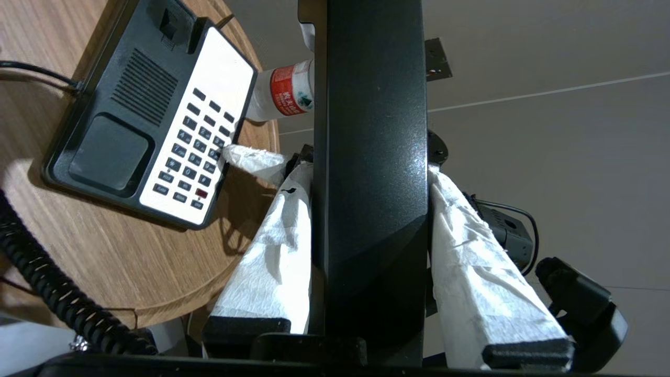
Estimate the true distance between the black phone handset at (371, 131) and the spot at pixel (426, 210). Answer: 2.7 cm
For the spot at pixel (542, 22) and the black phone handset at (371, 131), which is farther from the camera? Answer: the spot at pixel (542, 22)
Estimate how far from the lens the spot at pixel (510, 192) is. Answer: 90.5 cm
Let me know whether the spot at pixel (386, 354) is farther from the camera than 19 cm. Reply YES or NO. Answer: NO
